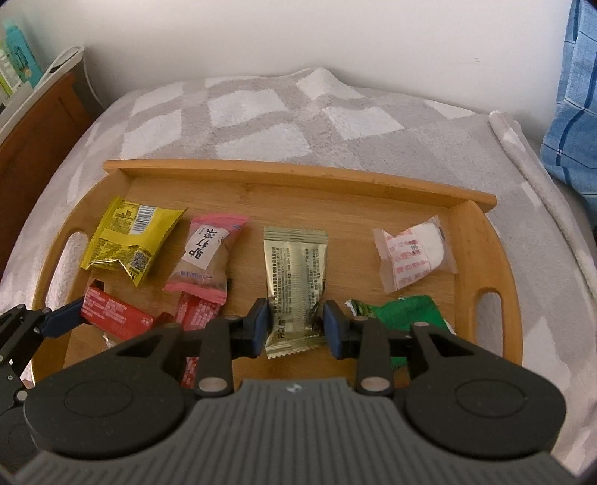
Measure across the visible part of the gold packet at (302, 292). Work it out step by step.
Real size ≈ 2.7 cm
Opposite edges: (268, 292), (322, 292)
Size in the image = 322 − 268 = 54 px
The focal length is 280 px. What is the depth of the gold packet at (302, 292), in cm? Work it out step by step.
Distance from the camera = focal length × real size / size in the image = 280 × 2.7 / 54 = 14.0 cm
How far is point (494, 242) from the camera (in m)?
0.158
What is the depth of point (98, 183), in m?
0.217
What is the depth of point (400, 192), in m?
0.199
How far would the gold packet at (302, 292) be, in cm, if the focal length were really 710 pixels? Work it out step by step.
Distance from the camera = focal length × real size / size in the image = 710 × 2.7 / 54 = 35.5 cm
